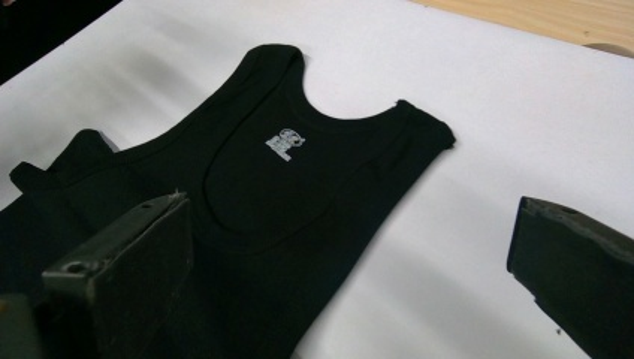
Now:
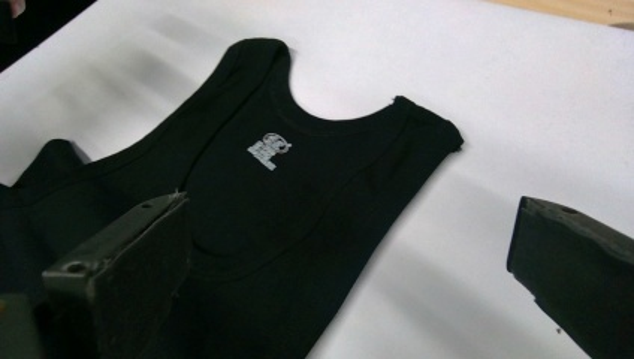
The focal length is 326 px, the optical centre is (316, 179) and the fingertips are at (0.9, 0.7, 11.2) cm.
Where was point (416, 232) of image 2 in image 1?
[412, 220]
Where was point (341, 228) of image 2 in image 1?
[347, 213]
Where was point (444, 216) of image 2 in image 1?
[437, 204]
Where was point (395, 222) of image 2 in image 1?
[393, 210]
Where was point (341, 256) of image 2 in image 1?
[346, 238]
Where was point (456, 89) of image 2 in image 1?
[451, 95]
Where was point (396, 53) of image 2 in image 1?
[400, 61]
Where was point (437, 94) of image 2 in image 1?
[435, 99]
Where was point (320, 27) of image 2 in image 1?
[331, 36]
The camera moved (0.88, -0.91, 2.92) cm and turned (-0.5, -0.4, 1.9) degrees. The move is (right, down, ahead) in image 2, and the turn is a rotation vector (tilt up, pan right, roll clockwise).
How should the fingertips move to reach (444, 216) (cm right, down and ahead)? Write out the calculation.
Same point in image 1: (437, 204)
Lens distortion: small
Without the rotation = (437, 204) rotated by (0.5, 0.4, -1.9) degrees = (440, 197)
Disparity in y = 197 - 216 = -19 px
Pixels from centre = 197 - 179 = 18 px
Depth = (focal length * move down - pixels from centre * move ahead) / disparity = (326 * (-0.91) - 18 * 2.92) / (-19) = (-296.66 - 52.56) / (-19) = -349.22 / (-19) = 18.4 cm
Right of the camera = (x - centre x) * depth / focal length = (444 - 316) * 18.4 / 326 = 7.2 cm
Down from the camera = (y - centre y) * depth / focal length = (216 - 179) * 18.4 / 326 = 2.1 cm
From the fingertips = (right, down, depth) - fingertips = (7.2, 2.1, 18.4) - (0.9, 0.7, 11.2) = (6.3, 1.4, 7.2) cm
Would closing now pinch that exact spot? no
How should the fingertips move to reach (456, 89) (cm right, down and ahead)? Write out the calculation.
Same point in image 1: (451, 95)
Lens distortion: small
Without the rotation = (451, 95) rotated by (0.5, 0.4, -1.9) degrees = (451, 87)
Disparity in x = 451 - 456 = -5 px, too small to triangulate
Depth ~ 21.4 cm
Right of the camera = (x - centre x) * depth / focal length = (456 - 316) * 21.4 / 326 = 9.2 cm
Down from the camera = (y - centre y) * depth / focal length = (89 - 179) * 21.4 / 326 = -5.9 cm
From the fingertips = (right, down, depth) - fingertips = (9.2, -5.9, 21.4) - (0.9, 0.7, 11.2) = (8.3, -6.6, 10.2) cm
Would closing now pinch that exact spot? no
